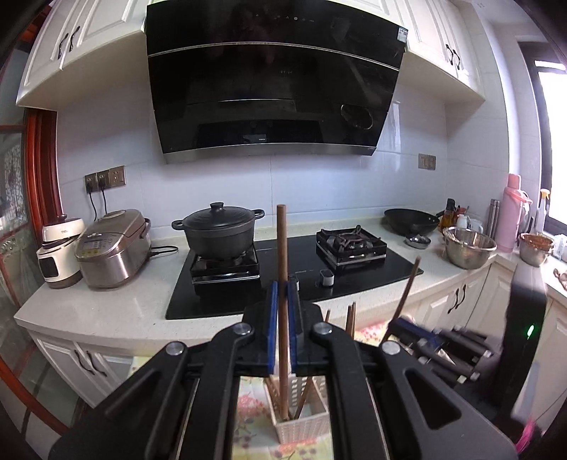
At what distance from the camera does the black pot located at (x=222, y=230) appear?
(1) 1640 mm (2) 974 mm (3) 344 mm (4) 579 mm
Answer: 4
Depth to the range hood located at (x=273, y=78), please.
(1) 588 mm (2) 209 mm (3) 350 mm
Answer: 1
Please tell me the depth of the rice cooker located at (x=113, y=248) as seen from the camera.
(1) 2012 mm (2) 532 mm (3) 273 mm (4) 1034 mm
Answer: 2
How far does the spot at (x=160, y=169) lie from the point of view of this shot?
(1) 815 mm (2) 412 mm
Answer: 1
Is it more than 200 mm from the camera to the spot at (x=371, y=308)?
(1) No (2) Yes
Answer: 2
How far back is the spot at (x=450, y=228) relative to the spot at (x=143, y=290), as seen by the camera?
(1) 139 mm (2) 288 mm (3) 67 mm (4) 596 mm
Answer: 1
In this picture, how far from the camera is the spot at (x=163, y=210)?
(1) 1561 mm (2) 875 mm
Answer: 2
